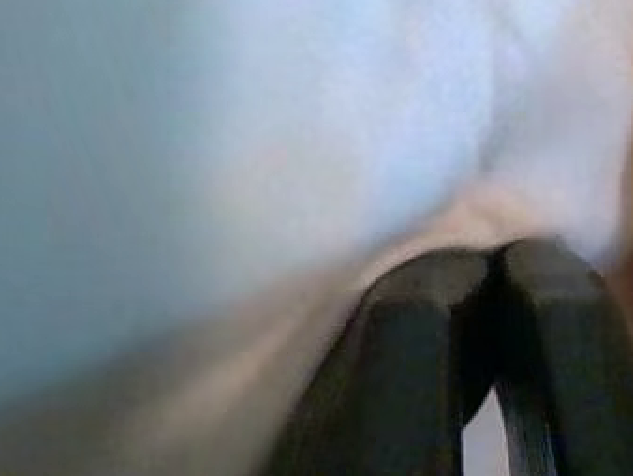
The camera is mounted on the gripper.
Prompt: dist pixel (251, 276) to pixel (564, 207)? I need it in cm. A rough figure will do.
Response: About 4 centimeters.

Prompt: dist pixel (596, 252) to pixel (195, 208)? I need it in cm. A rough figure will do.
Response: About 5 centimeters.

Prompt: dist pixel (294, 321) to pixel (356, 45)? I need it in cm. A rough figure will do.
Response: About 3 centimeters.

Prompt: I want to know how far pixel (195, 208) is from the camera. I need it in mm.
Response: 71 millimeters.

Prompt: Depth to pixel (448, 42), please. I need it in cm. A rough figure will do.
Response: Estimated at 9 centimeters.

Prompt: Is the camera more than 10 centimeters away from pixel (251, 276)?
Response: No

